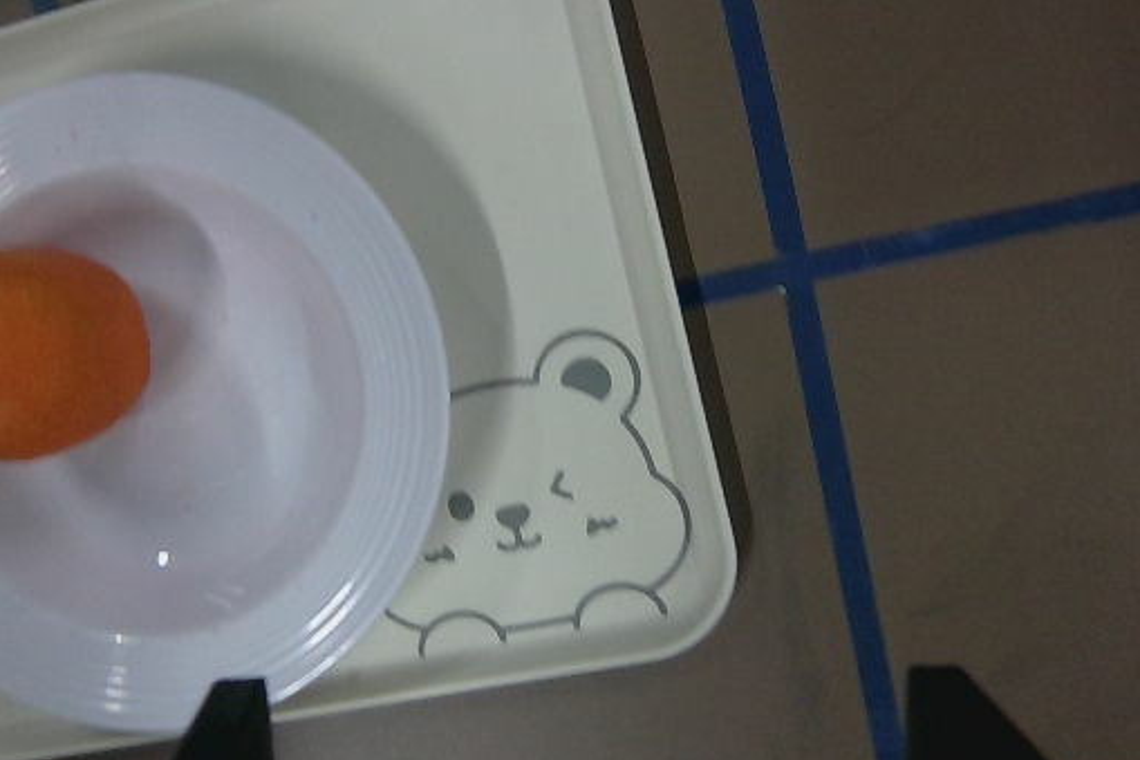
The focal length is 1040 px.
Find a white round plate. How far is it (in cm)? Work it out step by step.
Position in the image: (234, 532)
Edges: (143, 75), (143, 729)
Apparent span = 729 − 75 = 654 px
Real span ≈ 23.5 cm
Distance from the camera = focal length × real span / apparent span = 1040 × 23.5 / 654 = 37.4 cm
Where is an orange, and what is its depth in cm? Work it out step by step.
Position in the image: (23, 348)
Edges: (1, 252), (41, 453)
Apparent span = √((41 − 1)² + (453 − 252)²) = 205 px
Real span ≈ 6.5 cm
Distance from the camera = focal length × real span / apparent span = 1040 × 6.5 / 205 = 33.0 cm
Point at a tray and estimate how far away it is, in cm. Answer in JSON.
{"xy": [433, 30], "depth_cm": 35.5}
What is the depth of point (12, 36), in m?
0.376
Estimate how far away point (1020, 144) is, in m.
0.324
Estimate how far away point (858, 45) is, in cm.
33.2
